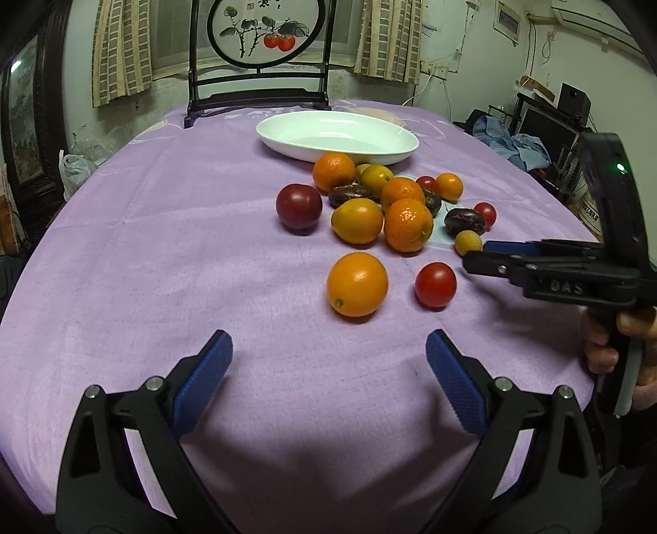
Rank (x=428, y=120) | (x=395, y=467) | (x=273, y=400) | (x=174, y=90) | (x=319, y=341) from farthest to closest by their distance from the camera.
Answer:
(x=174, y=90) > (x=428, y=120) > (x=319, y=341) > (x=273, y=400) > (x=395, y=467)

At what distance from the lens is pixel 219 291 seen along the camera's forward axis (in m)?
0.155

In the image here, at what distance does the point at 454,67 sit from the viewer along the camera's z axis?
101.7 cm

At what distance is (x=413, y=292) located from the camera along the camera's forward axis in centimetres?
17.3

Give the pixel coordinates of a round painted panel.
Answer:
(258, 37)

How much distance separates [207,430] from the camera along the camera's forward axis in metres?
0.090

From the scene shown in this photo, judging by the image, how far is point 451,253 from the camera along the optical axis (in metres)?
0.208

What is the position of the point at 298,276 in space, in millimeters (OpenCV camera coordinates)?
(-21, 10, 173)

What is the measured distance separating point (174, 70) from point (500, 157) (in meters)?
1.370

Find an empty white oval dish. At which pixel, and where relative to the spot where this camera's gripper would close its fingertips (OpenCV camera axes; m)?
(337, 136), offset (0.016, -0.254, 0.276)

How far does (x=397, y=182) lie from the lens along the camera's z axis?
216mm

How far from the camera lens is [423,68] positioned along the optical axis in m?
1.021

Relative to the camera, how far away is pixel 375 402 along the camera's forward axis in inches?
4.38

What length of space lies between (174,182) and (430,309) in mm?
300

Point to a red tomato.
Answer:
(435, 284)

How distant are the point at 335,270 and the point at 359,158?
0.186 m

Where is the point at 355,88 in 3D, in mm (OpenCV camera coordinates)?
(137, -884, 1073)

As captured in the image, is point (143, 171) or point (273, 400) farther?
point (143, 171)

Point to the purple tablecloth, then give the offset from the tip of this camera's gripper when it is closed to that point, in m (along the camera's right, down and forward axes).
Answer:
(164,255), offset (-0.132, -0.039, 0.041)

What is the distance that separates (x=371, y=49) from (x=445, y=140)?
0.697 metres

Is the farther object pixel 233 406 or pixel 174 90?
pixel 174 90
